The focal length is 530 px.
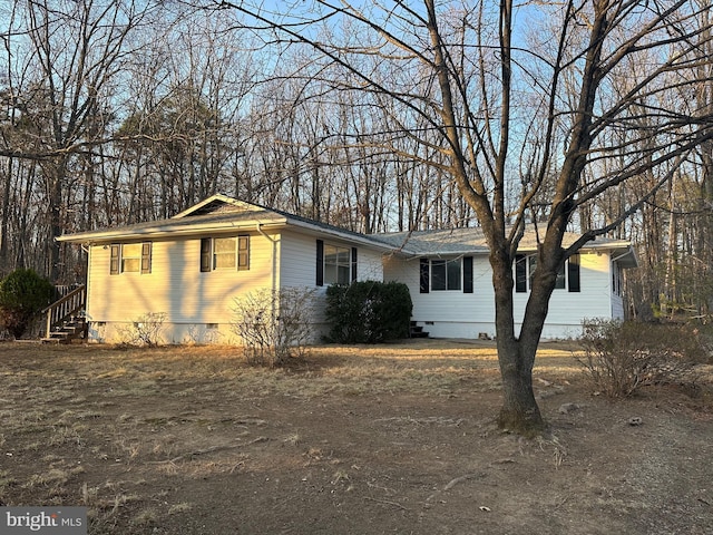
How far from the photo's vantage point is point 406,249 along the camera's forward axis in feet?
55.4

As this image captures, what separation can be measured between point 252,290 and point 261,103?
8.14 m

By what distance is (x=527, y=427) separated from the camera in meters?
4.91

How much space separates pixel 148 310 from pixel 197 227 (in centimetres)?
310

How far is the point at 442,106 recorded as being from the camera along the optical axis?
214 inches

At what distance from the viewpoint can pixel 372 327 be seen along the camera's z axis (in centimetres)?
1391

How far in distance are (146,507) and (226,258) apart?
34.3 ft

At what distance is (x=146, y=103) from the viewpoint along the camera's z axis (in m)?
7.73

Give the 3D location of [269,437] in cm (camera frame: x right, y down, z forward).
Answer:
(-82, 160, 497)

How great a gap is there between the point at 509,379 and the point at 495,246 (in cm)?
128

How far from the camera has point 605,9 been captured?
190 inches

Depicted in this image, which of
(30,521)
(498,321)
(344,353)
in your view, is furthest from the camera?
(344,353)

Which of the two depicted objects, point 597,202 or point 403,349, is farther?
point 403,349

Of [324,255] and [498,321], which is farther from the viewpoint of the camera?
[324,255]

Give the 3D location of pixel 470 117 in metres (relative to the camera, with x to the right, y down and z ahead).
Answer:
(1.10, -1.45, 5.09)

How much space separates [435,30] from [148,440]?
4.65m

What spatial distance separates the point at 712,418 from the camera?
5992 millimetres

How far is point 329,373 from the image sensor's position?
28.9 ft

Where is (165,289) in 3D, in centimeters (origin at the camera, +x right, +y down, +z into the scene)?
(-514, 58, 1420)

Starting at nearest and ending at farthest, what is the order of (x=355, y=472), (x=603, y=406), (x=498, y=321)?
(x=355, y=472) < (x=498, y=321) < (x=603, y=406)

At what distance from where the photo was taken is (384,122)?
20.1 ft

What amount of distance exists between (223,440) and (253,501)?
1.52 m
